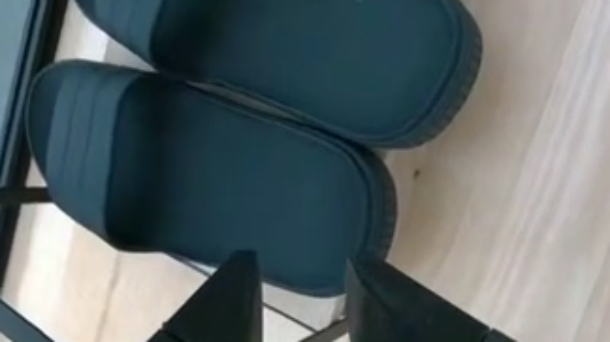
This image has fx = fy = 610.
Relative to the black slide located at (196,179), is the camera's pointing error a leftward one?
no

Suppose a half-photo thumbnail must include the black slide. Which half, left or right, should it show?
left

